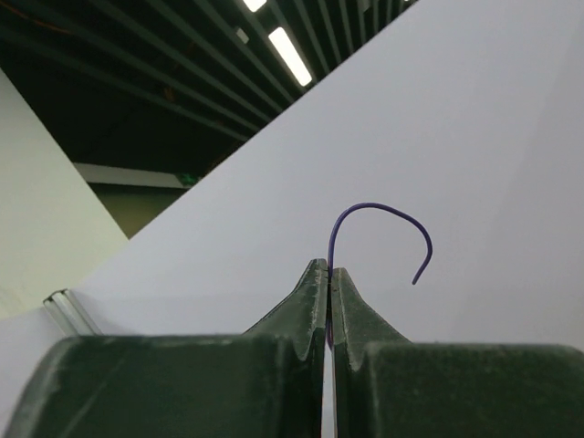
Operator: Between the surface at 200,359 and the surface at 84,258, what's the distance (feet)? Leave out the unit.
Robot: 4.4
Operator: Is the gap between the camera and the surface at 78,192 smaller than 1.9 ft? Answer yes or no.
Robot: No
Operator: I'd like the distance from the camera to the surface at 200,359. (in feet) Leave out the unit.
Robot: 0.1
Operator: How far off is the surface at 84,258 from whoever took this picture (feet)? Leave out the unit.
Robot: 4.1
